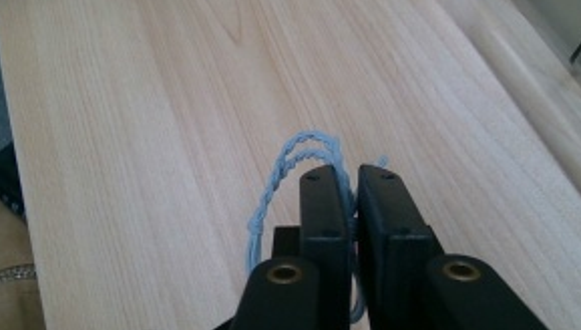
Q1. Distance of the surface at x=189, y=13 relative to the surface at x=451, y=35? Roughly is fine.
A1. ~130 mm

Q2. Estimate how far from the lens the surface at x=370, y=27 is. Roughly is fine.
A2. ~202 mm

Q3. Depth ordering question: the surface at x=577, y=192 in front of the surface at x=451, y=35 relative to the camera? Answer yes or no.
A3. yes

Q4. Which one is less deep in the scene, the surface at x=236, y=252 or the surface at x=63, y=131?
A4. the surface at x=236, y=252

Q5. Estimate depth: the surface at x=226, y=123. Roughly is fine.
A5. ~202 mm

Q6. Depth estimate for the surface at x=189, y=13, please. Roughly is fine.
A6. ~228 mm

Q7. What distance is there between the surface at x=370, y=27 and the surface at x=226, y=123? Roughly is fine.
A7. ~80 mm

